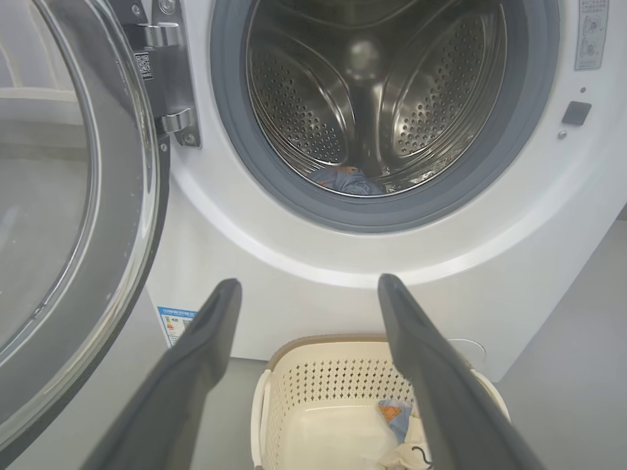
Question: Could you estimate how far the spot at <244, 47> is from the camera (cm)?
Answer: About 31.6 centimeters

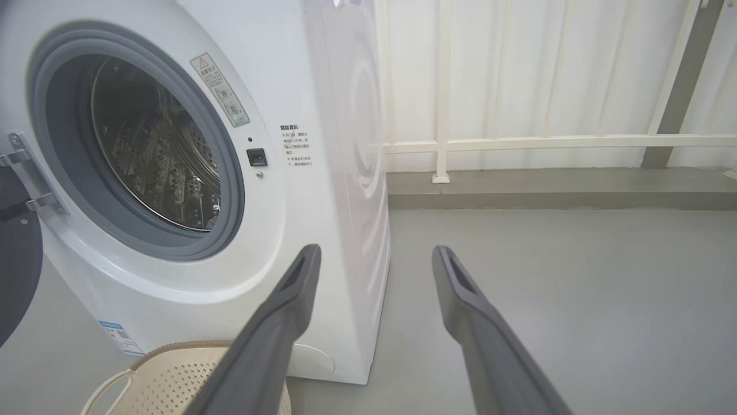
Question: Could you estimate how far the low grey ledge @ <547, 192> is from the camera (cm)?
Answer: About 107.5 centimeters

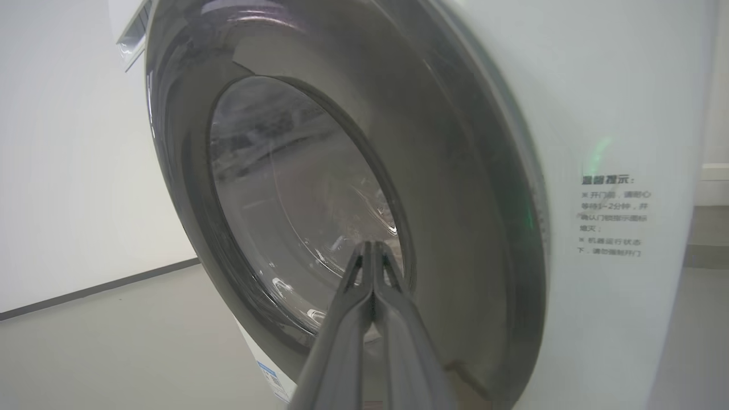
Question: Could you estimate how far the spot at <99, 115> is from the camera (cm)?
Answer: About 131.2 centimeters

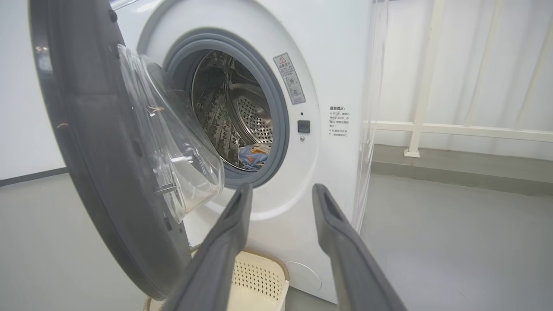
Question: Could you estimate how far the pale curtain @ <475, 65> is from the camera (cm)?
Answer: About 92.4 centimeters

